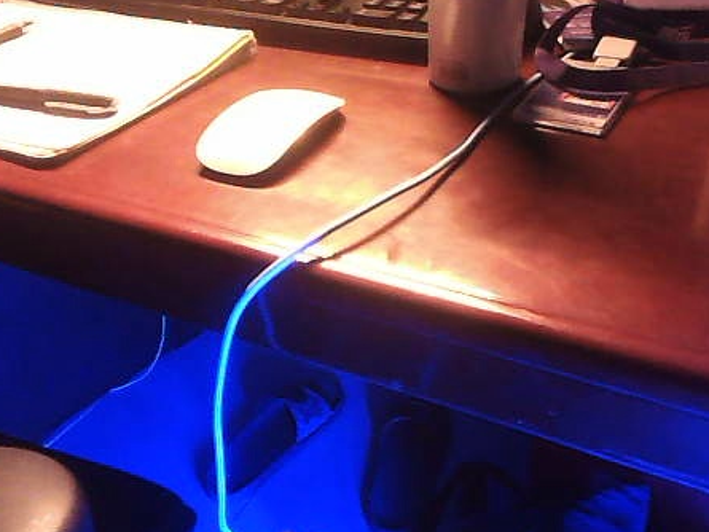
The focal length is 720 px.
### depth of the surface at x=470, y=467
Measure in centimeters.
Estimated at 113.2 centimeters.

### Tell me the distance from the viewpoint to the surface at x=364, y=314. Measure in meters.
Approximately 0.337 meters.

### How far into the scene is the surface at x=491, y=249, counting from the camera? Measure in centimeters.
The depth is 34.5 centimeters.

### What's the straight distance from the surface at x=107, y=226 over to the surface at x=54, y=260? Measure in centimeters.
The distance is about 5.7 centimeters.

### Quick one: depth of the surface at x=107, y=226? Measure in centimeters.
I'd say 39.3 centimeters.

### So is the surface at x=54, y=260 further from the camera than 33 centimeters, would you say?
yes

